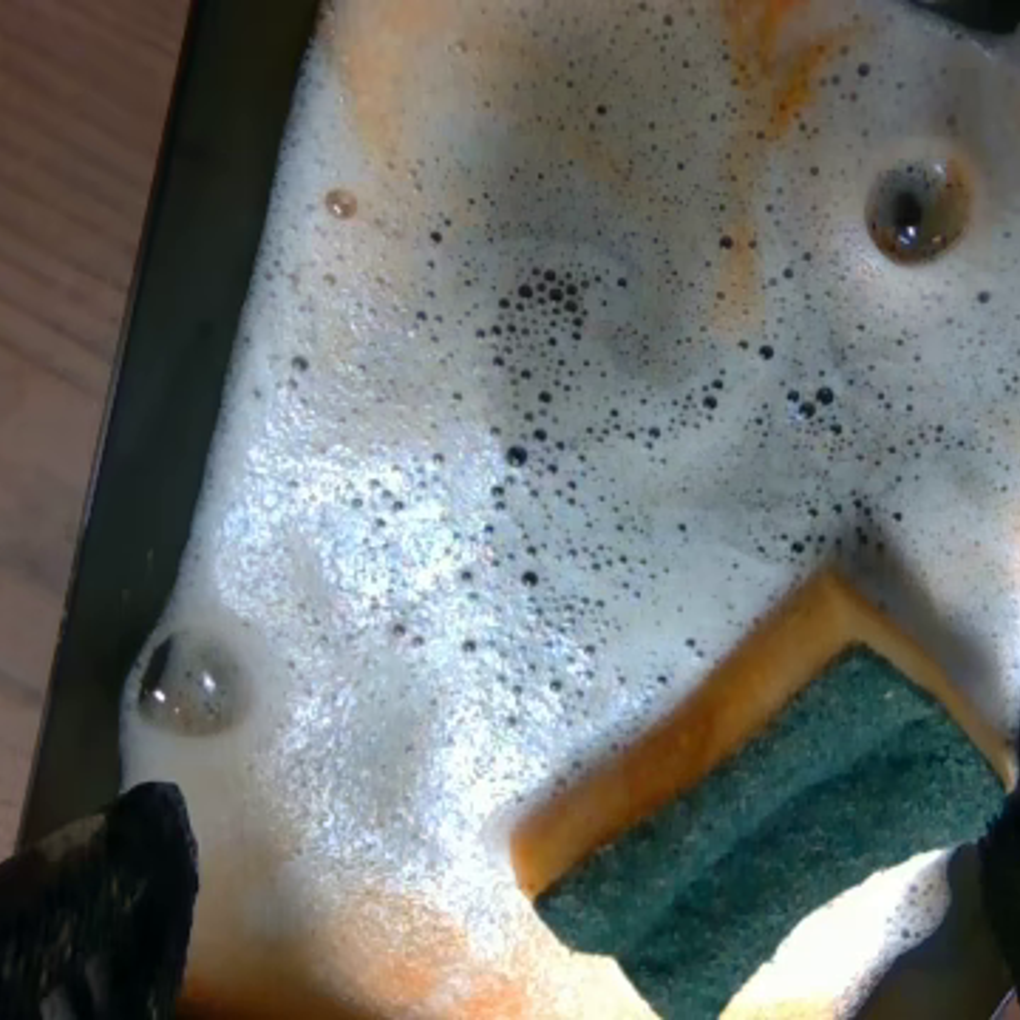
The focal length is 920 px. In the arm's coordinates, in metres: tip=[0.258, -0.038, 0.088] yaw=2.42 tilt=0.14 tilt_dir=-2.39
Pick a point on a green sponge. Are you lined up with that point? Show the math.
Green sponge: at (857, 789)
Where the gripper would land: (581, 535)
Error right in the picture ≈ 0.051 m
Error up in the picture ≈ -0.041 m
Picture right, in the arm's axes = (cos(yaw), sin(yaw)) = (cos(2.42), sin(2.42)) = (-0.751, 0.661)
Picture up, in the arm's axes = (-sin(yaw), cos(yaw)) = (-0.661, -0.751)
Move = error right × picture right + error up × picture up = 0.051 × (-0.751, 0.661) + (-0.041) × (-0.661, -0.751) = (-0.011, 0.065) m
New position = tip + move = (0.258, -0.038) + (-0.011, 0.065) = (0.247, 0.027) m
Distance to move = √((-0.011)² + 0.065²) = 0.066 m
Lined up (within 0.02 m)? 0.066 ≥ 0.02, so no
